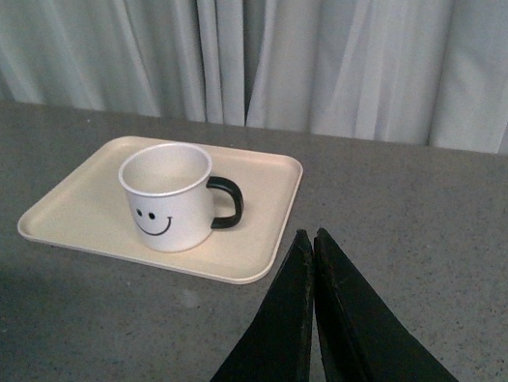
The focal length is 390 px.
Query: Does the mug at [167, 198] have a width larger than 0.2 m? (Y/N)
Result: N.
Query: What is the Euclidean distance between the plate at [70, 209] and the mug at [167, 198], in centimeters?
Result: 20.1 cm.
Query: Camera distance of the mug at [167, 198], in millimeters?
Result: 357 mm.
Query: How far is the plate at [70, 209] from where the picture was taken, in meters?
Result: 0.478 m.
